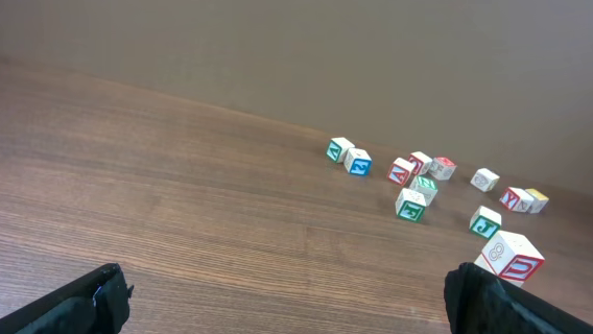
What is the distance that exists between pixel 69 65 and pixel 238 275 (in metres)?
0.497

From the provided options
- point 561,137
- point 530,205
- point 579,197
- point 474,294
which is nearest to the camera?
point 474,294

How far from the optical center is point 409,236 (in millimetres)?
429

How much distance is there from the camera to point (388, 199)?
1.616ft

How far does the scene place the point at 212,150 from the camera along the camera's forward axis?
471mm

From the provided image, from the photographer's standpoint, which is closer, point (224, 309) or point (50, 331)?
point (50, 331)

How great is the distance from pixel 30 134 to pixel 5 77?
172mm

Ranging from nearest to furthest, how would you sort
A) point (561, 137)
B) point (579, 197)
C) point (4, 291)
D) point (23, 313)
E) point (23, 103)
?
1. point (23, 313)
2. point (4, 291)
3. point (23, 103)
4. point (561, 137)
5. point (579, 197)

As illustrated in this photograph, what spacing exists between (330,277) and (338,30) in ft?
1.289

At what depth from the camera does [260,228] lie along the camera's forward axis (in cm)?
36.5

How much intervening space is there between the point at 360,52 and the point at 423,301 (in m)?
0.397

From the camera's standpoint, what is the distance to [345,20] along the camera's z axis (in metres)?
0.538

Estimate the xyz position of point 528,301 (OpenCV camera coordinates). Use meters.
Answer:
(0.048, 0.028, 0.071)

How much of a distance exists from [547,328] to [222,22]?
1.845 feet

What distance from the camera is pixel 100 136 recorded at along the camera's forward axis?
1.397 ft

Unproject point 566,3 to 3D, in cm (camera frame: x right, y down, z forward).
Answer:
(43.0, -26.0, 53.3)

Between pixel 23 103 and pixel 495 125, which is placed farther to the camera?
pixel 495 125

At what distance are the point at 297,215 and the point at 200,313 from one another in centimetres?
16.7

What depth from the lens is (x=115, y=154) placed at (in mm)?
403

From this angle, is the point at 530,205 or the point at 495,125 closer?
the point at 530,205

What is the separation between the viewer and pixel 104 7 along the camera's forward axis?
1.693 feet

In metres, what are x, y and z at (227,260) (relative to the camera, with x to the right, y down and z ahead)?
(-0.065, 0.087, 0.316)

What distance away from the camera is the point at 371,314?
309mm
